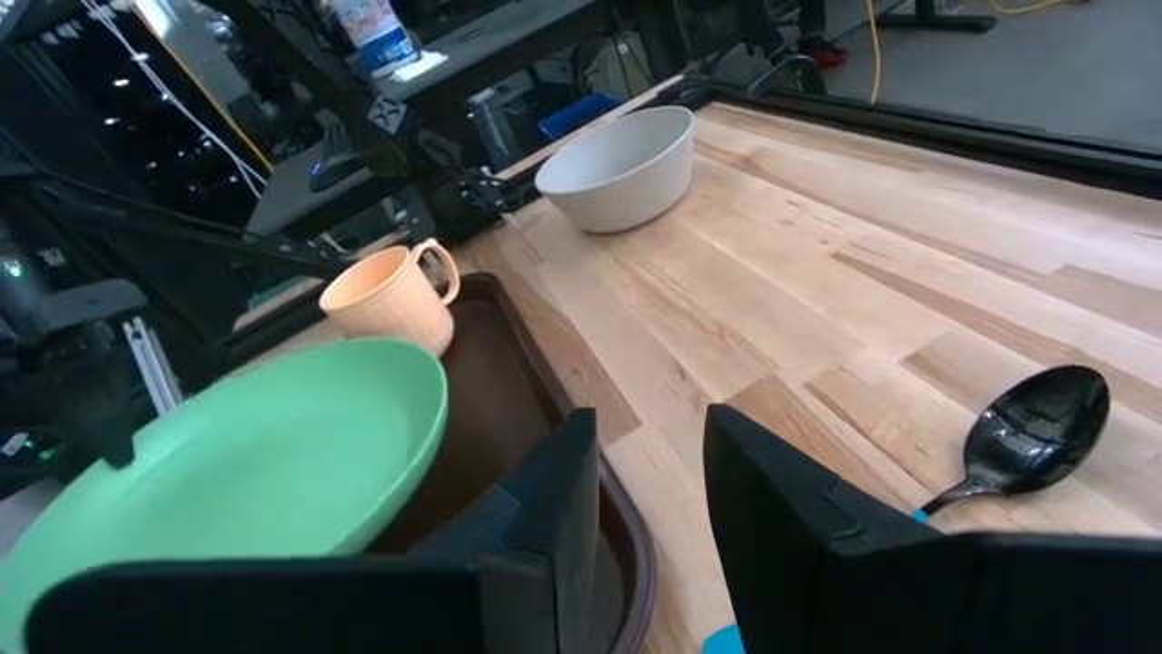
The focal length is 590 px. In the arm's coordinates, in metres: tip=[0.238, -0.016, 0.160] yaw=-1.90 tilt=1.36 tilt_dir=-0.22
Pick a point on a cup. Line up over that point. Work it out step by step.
Cup: at (382, 300)
Where the gripper would land: below the image
Offset right in the image ≈ -0.234 m
Offset up in the image ≈ 0.323 m
Image right, in the arm's axes = (cos(yaw), sin(yaw)) = (cos(-1.90), sin(-1.90)) = (-0.323, -0.946)
Image up, in the arm's axes = (-sin(yaw), cos(yaw)) = (0.946, -0.323)
Move = offset right × image right + offset up × image up = -0.234 × (-0.323, -0.946) + 0.323 × (0.946, -0.323) = (0.381, 0.117) m
Goal = tip + move = (0.238, -0.016) + (0.381, 0.117) = (0.619, 0.101) m
Distance to move = √(0.381² + 0.117²) = 0.399 m
Lined up to begin with (within 0.02 m)? 0.399 ≥ 0.02, so no
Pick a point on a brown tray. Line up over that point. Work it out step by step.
Brown tray: at (505, 415)
Where the gripper would land: below the image
Offset right in the image ≈ -0.156 m
Offset up in the image ≈ 0.238 m
Image right, in the arm's axes = (cos(yaw), sin(yaw)) = (cos(-1.90), sin(-1.90)) = (-0.323, -0.946)
Image up, in the arm's axes = (-sin(yaw), cos(yaw)) = (0.946, -0.323)
Move = offset right × image right + offset up × image up = -0.156 × (-0.323, -0.946) + 0.238 × (0.946, -0.323) = (0.276, 0.071) m
Goal = tip + move = (0.238, -0.016) + (0.276, 0.071) = (0.514, 0.055) m
Distance to move = √(0.276² + 0.071²) = 0.285 m
Lined up to begin with (within 0.02 m)? 0.285 ≥ 0.02, so no
